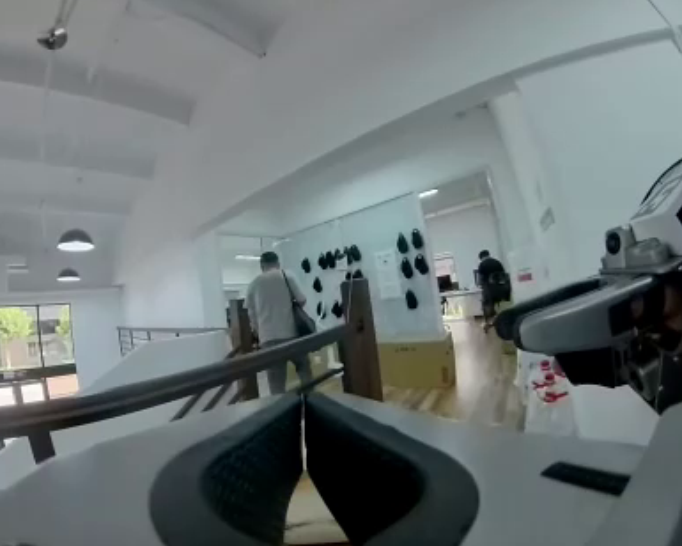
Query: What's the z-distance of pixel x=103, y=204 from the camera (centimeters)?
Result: 366.9
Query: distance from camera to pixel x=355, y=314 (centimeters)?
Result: 169.8
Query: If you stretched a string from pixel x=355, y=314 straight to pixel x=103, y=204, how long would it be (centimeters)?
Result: 505.7
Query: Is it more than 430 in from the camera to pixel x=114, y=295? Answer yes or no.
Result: No.
